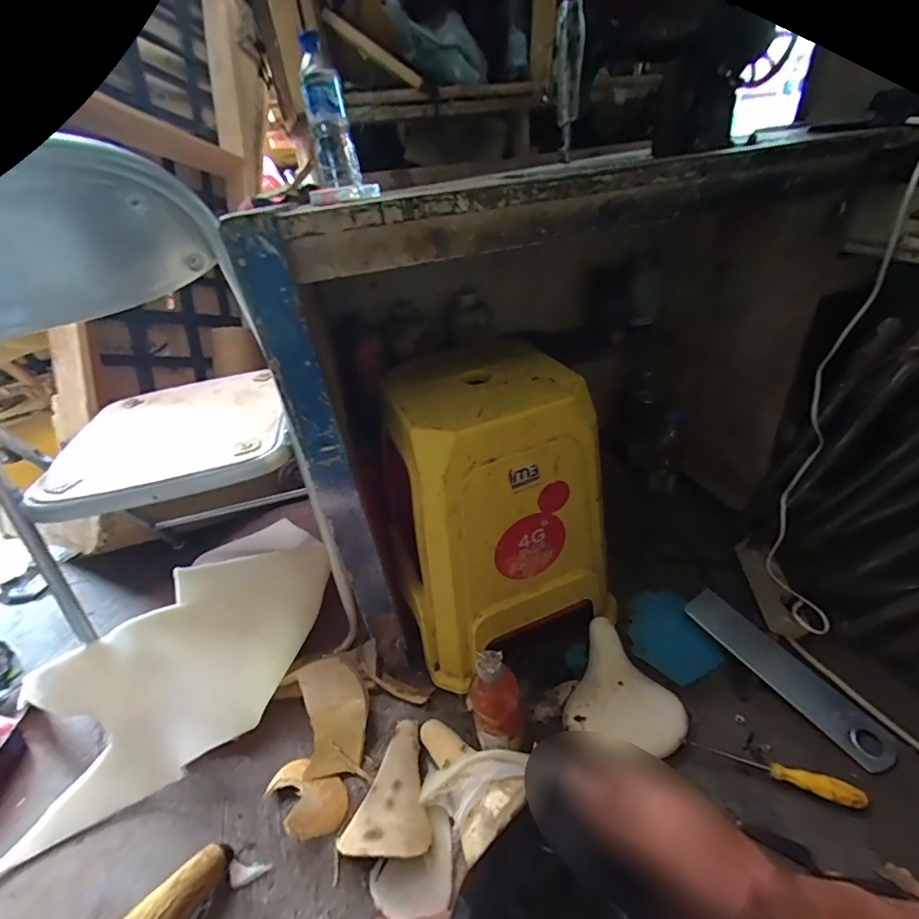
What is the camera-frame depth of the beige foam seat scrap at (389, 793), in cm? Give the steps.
Opposite edges: (417, 721), (346, 857)
Actual size across the view ≈ 21.6 cm
Size in pixels = √((417 - 346)² + (857 - 721)²) = 153 px
Focal length ≈ 450 px
Distance = focal length · actual size / size in pixels = 450 · 21.6 / 153 = 63.5 cm
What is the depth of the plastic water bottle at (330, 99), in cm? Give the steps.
Opposite edges: (309, 29), (341, 188)
Actual size across the view ≈ 26.3 cm
Size in pixels = √((341 - 309)² + (188 - 29)²) = 162 px
Distance = focal length · actual size / size in pixels = 450 · 26.3 / 162 = 73.1 cm
